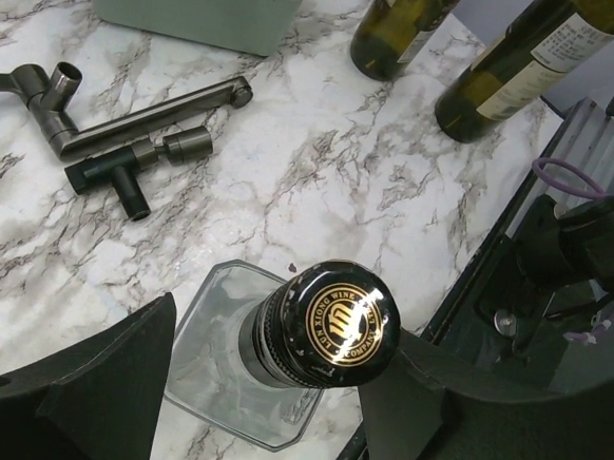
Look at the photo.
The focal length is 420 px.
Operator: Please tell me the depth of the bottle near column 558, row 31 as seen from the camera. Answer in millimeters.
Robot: 358 mm
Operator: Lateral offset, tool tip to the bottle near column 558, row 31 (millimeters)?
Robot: Right by 251 mm
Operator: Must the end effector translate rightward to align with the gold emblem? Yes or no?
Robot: Yes
